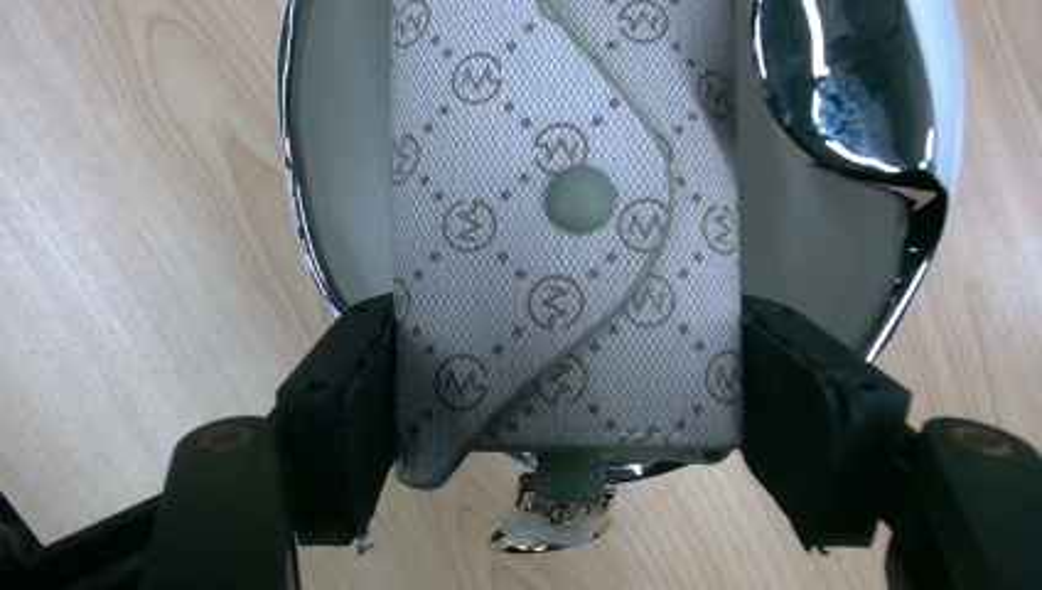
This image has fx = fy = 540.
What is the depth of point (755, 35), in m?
0.076
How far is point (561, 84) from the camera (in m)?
0.073
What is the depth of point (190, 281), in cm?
18.0
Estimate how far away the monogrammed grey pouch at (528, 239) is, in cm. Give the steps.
True size ≈ 4.9 cm
Edge pixels: (395, 243), (737, 235)
Apparent size = √((737 − 395)² + (243 − 235)²) = 342 px
Distance = focal length × true size ÷ apparent size = 540 × 4.9 ÷ 342 = 7.7 cm
